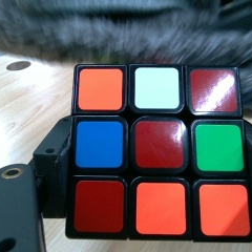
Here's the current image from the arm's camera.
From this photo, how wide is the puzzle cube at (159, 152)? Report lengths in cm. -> 6.1
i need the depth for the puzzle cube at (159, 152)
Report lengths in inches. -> 3.1
